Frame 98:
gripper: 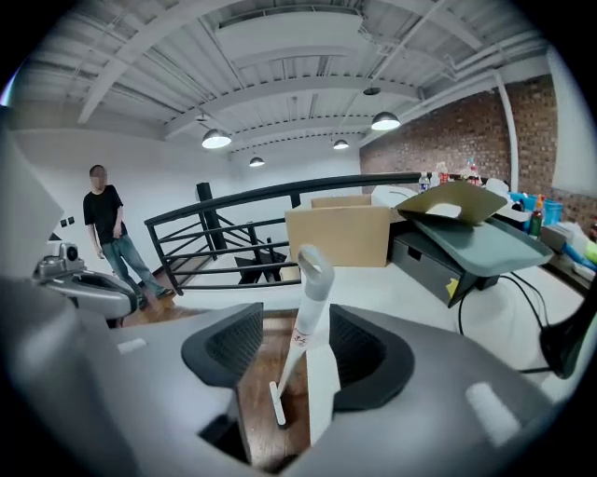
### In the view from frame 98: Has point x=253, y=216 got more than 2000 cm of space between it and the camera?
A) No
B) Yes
A

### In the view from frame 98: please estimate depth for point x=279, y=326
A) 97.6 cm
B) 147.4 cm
A

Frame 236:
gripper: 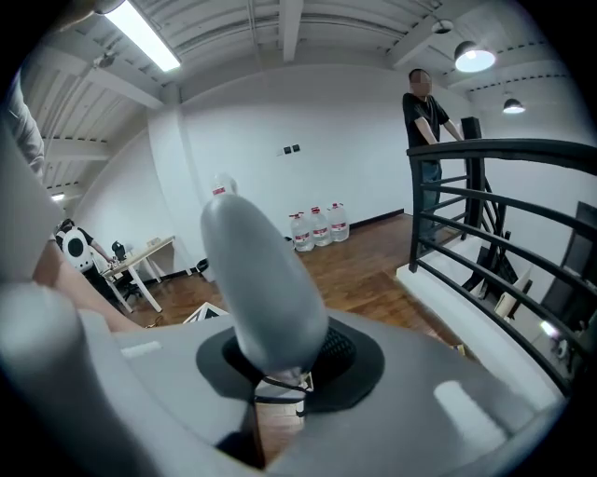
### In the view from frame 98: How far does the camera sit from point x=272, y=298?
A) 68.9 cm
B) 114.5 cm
B

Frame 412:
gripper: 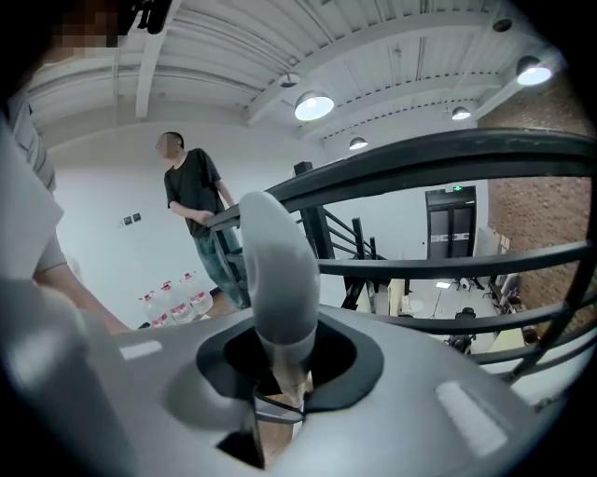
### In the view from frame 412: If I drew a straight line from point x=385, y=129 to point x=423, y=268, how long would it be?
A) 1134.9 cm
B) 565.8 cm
B

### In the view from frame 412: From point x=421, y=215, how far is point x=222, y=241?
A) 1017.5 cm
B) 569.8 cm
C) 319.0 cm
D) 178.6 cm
B

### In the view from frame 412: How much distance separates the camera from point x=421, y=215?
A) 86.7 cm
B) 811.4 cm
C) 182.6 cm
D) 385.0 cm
D

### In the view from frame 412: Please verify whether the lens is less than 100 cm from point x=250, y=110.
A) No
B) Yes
A

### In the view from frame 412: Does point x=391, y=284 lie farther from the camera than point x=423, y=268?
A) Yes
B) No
A

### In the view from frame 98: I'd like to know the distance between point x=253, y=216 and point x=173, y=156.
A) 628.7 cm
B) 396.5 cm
B

